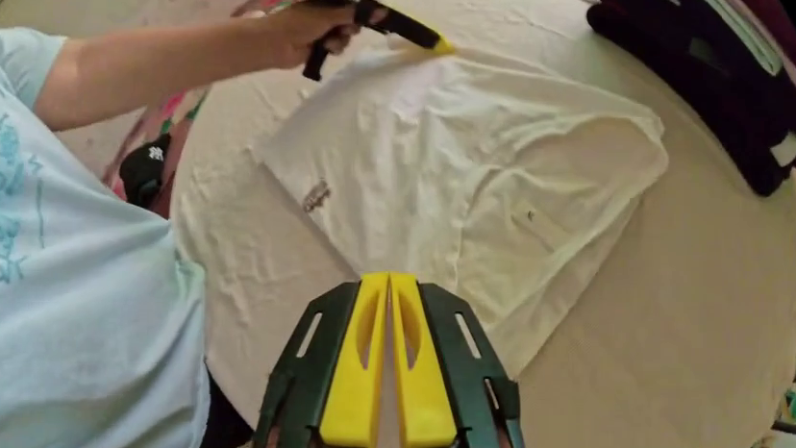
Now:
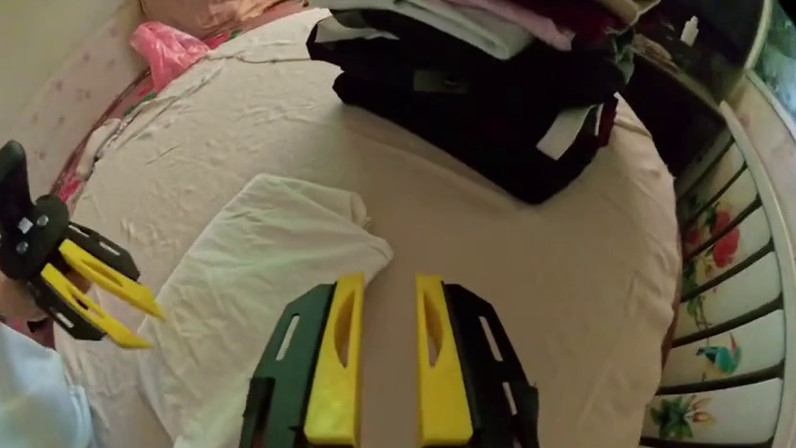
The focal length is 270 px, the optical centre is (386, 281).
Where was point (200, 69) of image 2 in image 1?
out of view
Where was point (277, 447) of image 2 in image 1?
on the gripper
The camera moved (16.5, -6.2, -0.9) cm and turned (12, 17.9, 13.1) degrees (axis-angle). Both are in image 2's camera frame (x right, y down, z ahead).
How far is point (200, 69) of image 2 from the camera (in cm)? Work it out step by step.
Match in image 1: out of view, so can't triangulate
Estimated depth ~ 49.5 cm
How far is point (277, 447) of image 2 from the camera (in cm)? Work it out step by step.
Match in image 1: it moves with the camera, so can't triangulate
Estimated depth ~ 5.6 cm
